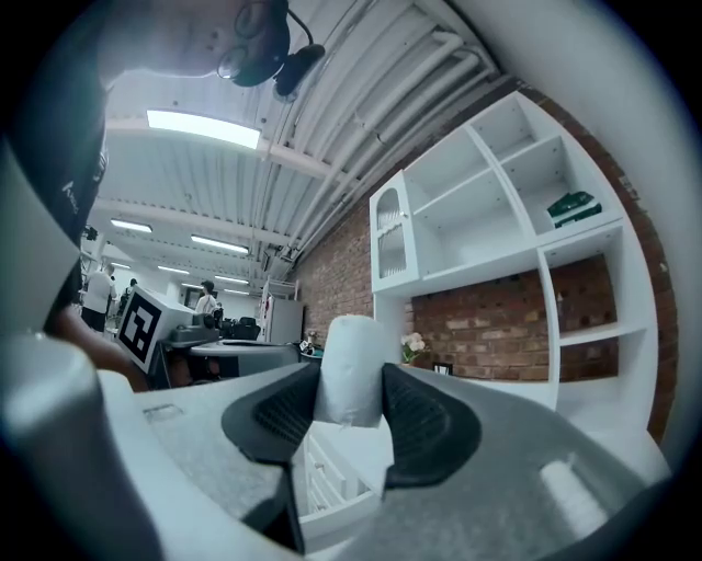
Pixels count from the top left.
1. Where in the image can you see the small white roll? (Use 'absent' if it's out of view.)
[354, 361]
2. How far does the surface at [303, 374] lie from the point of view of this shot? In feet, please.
About 0.3 ft.
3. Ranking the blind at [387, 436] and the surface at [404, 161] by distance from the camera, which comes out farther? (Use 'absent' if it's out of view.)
absent
